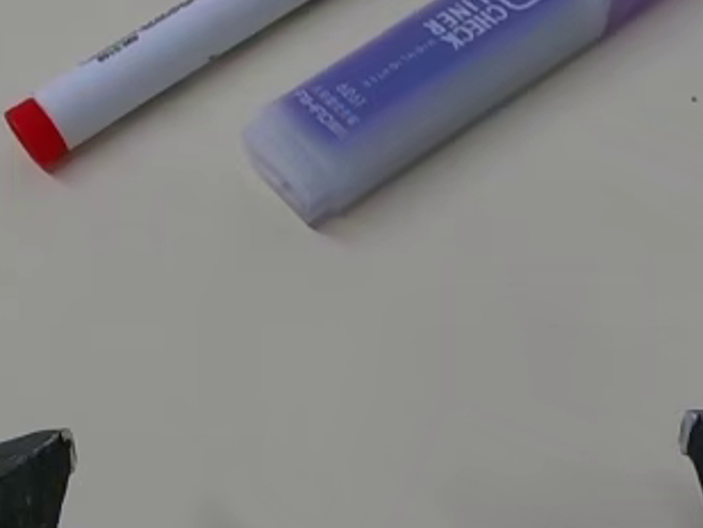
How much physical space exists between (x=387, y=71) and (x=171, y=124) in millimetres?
51

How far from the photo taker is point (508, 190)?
0.189 m

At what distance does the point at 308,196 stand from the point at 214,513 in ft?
0.220

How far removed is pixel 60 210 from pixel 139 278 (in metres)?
0.027

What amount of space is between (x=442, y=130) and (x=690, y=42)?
0.065 metres

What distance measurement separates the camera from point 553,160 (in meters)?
0.193

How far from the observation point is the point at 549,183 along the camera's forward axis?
0.190 meters

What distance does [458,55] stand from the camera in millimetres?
190

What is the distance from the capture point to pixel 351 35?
218 millimetres

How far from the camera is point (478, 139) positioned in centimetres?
19.7

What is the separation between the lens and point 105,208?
19.2 cm

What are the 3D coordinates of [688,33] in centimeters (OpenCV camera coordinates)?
(7.6, -5.1, 21.3)

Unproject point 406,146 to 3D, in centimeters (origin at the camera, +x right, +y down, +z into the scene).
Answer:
(1.1, -2.3, 18.5)

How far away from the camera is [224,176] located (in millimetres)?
195

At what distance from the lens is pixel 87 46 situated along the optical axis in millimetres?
221

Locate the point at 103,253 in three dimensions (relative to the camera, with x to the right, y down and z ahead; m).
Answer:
(-0.052, -0.002, 0.185)
